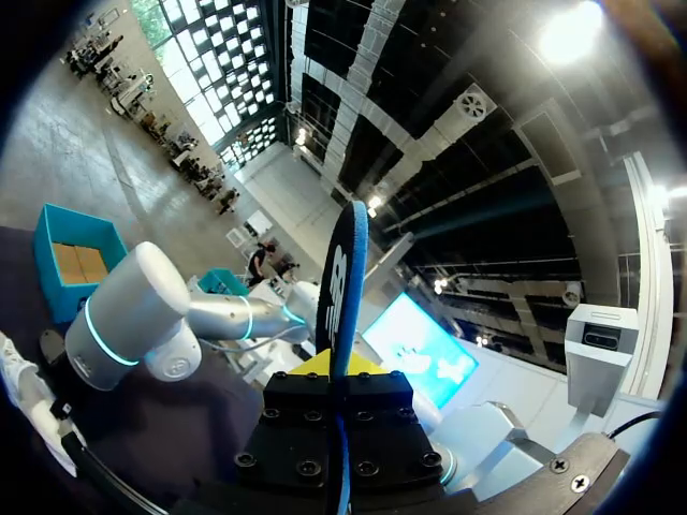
Prompt: I need to know which of point (x=181, y=208) and point (x=523, y=334) is farther from the camera.
Response: point (x=523, y=334)

Prompt: How far off is point (x=185, y=382) from point (x=181, y=208)? Give it in metres.
Response: 5.65

Prompt: Give me the depth of point (x=315, y=179). Give it in metres.
Response: 8.40

Prompt: Say which is more distant from the camera: point (x=408, y=185) or point (x=185, y=382).
Response: point (x=408, y=185)

